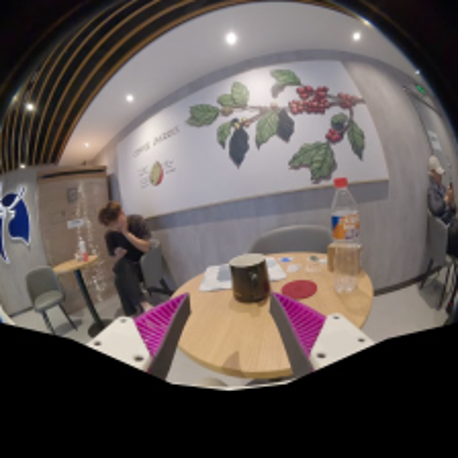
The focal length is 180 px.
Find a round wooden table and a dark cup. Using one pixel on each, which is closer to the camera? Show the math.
Round wooden table: pixel (230, 338), depth ≈ 29.3 cm
Dark cup: pixel (248, 279), depth ≈ 39.9 cm
Compare the depths: 29.3 < 39.9
Answer: round wooden table
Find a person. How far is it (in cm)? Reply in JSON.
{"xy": [127, 254], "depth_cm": 159.0}
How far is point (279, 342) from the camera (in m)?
0.256
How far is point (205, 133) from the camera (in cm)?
146.4
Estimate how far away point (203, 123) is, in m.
1.445
